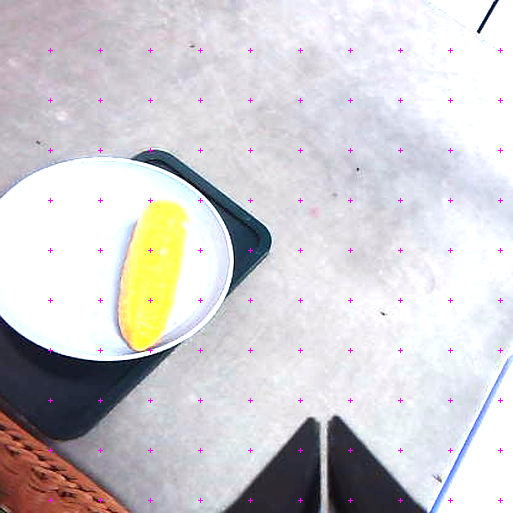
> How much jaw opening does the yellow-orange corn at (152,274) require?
4.9 cm
